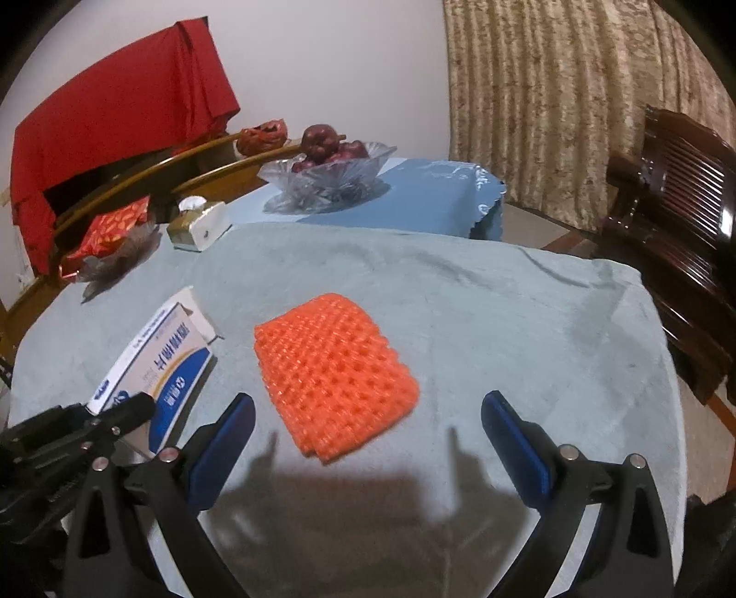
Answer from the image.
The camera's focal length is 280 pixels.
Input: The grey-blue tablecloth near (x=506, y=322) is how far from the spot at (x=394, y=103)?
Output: 199.3 cm.
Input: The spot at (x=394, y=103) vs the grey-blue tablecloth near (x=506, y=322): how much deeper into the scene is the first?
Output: 135.1 cm.
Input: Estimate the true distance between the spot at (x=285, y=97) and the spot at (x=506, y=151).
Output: 151.0 cm.
